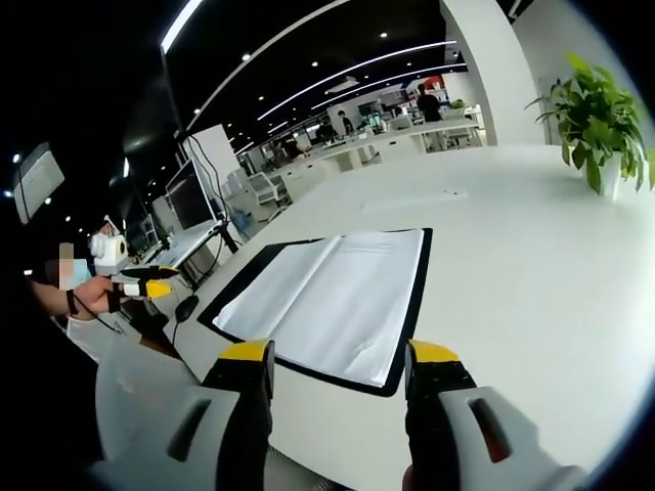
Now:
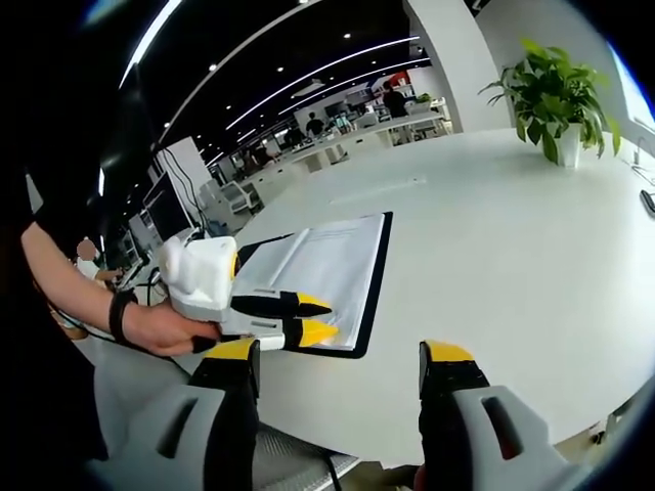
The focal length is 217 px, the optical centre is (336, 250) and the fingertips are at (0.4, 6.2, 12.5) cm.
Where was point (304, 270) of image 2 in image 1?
[334, 285]
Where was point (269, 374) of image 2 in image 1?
[288, 400]
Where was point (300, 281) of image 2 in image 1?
[328, 298]
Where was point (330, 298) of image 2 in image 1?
[360, 320]
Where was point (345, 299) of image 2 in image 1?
[378, 324]
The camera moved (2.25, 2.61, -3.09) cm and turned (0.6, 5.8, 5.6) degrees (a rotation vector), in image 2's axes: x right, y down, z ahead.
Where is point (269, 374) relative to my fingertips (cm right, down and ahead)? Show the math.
Same point in image 1: (288, 400)
Lens distortion: too large to triangulate
Estimated depth ≈ 23.0 cm
Right of the camera ≈ -8.4 cm
Down from the camera ≈ 15.6 cm
From the fingertips = (right, down, depth) − fingertips = (-8.4, 15.6, 23.0) − (0.4, 6.2, 12.5) = (-8.8, 9.4, 10.5) cm
Between the fingers? no
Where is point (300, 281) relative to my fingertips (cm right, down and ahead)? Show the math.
Same point in image 1: (328, 298)
Lens distortion: small
Without the rotation = (328, 298) rotated by (-0.6, -5.8, -5.6) degrees = (311, 302)
Shift in y = 302 − 281 = 21 px
Pixels from centre = 302 − 250 = 52 px
Depth = (focal length × move down − pixels from centre × move ahead) ÷ shift = (217 × 2.61 − 52 × (-3.09)) ÷ 21 = (566.37 − (-160.68)) ÷ 21 = 727.05 ÷ 21 = 34.6 cm
Right of the camera ≈ -5.9 cm
Down from the camera ≈ 5.1 cm
From the fingertips = (right, down, depth) − fingertips = (-5.9, 5.1, 34.6) − (0.4, 6.2, 12.5) = (-6.3, -1.1, 22.1) cm
Between the fingers? no
